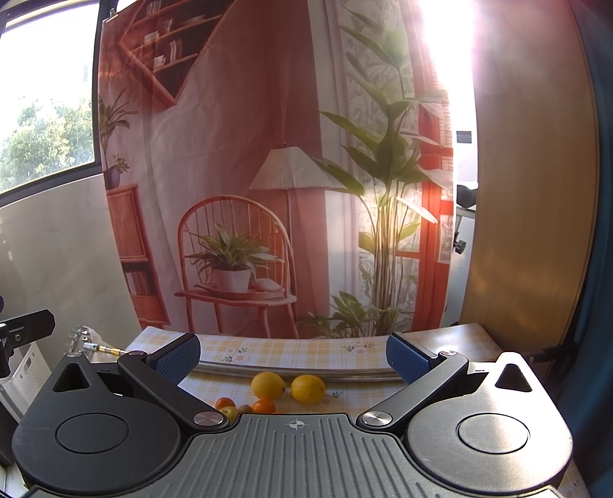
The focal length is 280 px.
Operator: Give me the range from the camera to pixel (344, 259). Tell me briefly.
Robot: Close to 86.4 centimetres.
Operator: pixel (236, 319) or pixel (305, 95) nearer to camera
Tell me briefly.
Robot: pixel (305, 95)
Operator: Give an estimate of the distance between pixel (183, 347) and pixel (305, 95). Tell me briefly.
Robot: Best guess: 77.8 centimetres.
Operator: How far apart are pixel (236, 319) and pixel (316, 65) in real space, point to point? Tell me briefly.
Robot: Estimated: 87.9 centimetres.
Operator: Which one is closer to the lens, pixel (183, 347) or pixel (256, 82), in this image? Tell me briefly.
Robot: Pixel (183, 347) is closest.
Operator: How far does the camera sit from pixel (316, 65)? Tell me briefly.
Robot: About 65.3 centimetres.
